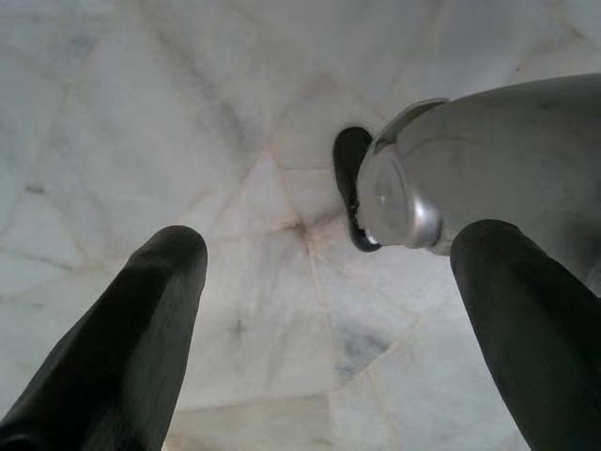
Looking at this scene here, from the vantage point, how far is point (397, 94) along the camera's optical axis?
1.785 feet

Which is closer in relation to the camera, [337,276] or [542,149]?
[542,149]

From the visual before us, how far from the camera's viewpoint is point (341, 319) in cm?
62.1

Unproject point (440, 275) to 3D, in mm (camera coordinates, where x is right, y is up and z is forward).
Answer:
(213, -79, 595)

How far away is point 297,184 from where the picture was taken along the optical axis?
0.579 meters

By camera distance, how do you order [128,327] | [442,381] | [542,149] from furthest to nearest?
[442,381], [542,149], [128,327]

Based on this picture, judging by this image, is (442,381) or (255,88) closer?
(255,88)

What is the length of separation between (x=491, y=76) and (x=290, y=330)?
48.7cm

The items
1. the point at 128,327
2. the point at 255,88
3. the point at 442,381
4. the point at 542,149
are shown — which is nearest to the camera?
the point at 128,327

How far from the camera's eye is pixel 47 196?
60.8 centimetres

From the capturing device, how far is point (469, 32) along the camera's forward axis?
0.524 meters

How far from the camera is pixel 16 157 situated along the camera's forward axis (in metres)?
0.597

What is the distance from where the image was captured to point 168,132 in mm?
573

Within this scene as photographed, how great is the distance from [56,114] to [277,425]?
24.47 inches

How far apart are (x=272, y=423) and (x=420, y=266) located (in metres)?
0.376

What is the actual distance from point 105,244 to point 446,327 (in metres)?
0.567

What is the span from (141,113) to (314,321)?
1.375 ft

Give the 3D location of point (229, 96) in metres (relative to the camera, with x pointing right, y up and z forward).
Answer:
(-0.109, 0.187, 0.556)

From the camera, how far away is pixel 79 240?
0.620 meters

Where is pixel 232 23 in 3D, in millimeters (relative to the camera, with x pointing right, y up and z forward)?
(-101, 282, 535)

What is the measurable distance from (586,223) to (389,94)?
48.9 centimetres

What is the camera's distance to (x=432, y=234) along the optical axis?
211mm

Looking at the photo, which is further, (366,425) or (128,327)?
(366,425)
